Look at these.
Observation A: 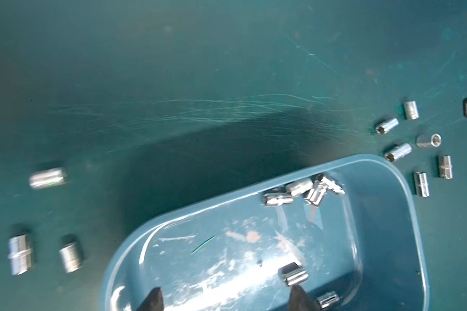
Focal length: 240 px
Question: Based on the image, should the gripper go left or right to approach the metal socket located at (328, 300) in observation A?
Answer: Right.

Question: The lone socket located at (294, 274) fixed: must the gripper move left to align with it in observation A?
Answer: No.

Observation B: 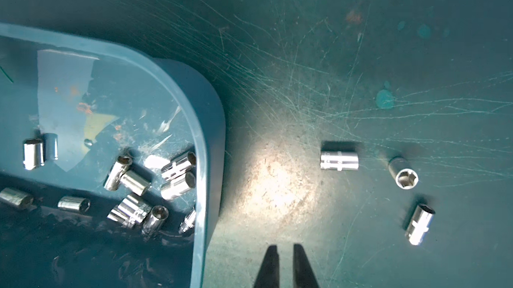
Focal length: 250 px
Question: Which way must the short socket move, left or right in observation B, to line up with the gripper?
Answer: Right.

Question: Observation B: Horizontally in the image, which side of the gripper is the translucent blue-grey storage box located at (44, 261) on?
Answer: Left.

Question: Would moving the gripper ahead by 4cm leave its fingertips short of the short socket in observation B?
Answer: Yes.

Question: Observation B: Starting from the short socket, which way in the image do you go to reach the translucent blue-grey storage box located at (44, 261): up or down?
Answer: Down.

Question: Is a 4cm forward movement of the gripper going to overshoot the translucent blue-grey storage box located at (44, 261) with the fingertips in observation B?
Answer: No.

